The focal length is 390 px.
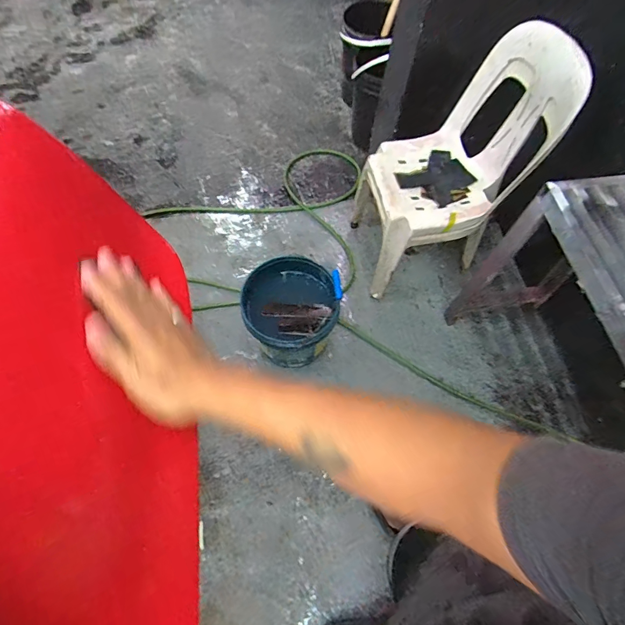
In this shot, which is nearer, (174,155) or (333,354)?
(333,354)

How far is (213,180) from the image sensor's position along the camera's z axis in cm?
194.3

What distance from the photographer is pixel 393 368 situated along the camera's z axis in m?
1.465

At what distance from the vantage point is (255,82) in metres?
2.355

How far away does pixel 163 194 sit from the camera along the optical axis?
6.095ft

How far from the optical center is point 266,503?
1270 millimetres

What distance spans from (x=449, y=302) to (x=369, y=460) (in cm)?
141.7

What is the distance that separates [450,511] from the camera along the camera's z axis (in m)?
0.298

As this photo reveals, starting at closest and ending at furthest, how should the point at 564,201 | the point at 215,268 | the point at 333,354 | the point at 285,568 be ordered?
the point at 564,201 < the point at 285,568 < the point at 333,354 < the point at 215,268

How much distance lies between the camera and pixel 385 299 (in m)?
1.605

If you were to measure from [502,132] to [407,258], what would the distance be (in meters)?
0.597

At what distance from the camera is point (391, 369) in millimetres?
1468

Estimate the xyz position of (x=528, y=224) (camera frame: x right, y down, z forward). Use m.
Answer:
(0.597, -0.242, 1.089)

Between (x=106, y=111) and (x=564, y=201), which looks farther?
(x=106, y=111)

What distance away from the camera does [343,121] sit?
7.311 feet

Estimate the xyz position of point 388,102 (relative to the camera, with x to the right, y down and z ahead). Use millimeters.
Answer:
(323, -891, 1676)

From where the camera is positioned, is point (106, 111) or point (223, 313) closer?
point (223, 313)

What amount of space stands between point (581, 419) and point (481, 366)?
36.5 centimetres

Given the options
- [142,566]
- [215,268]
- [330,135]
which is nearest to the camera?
[142,566]

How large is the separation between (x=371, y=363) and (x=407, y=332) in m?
0.195

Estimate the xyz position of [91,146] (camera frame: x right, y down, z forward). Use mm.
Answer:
(-1144, -860, 2040)

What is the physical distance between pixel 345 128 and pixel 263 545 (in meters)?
2.017

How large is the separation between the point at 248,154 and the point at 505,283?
1.386 meters
